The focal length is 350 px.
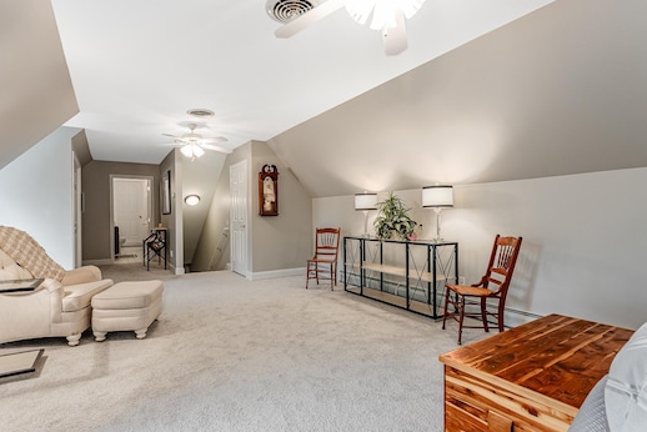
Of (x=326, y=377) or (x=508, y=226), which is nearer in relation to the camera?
(x=326, y=377)

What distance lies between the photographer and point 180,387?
2158mm

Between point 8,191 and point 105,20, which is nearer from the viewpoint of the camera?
point 105,20

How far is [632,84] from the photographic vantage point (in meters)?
2.32

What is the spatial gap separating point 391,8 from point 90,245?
8.02 meters

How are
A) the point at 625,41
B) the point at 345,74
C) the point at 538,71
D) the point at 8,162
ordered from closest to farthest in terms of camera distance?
the point at 625,41, the point at 538,71, the point at 345,74, the point at 8,162

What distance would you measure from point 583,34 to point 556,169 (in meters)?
1.26

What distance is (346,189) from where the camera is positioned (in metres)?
5.53

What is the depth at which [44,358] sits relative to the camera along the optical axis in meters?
2.51

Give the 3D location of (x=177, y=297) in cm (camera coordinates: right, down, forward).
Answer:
(-194, 109, 448)

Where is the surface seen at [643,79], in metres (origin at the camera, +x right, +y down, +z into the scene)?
(1.98, -0.85, 2.27)

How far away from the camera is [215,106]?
13.1 ft

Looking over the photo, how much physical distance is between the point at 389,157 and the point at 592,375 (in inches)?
126

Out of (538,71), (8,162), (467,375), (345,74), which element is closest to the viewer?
(467,375)

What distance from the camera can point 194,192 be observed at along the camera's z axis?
7.35 m

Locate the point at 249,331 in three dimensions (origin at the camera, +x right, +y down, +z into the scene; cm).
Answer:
(-71, 109, 323)

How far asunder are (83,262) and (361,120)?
666 centimetres

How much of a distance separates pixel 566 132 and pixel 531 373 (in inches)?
85.4

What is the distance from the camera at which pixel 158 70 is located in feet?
9.83

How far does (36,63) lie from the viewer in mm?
2491

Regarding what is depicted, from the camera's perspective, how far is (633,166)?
2764mm

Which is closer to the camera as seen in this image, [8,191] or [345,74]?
[345,74]

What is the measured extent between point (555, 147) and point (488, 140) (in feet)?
1.70
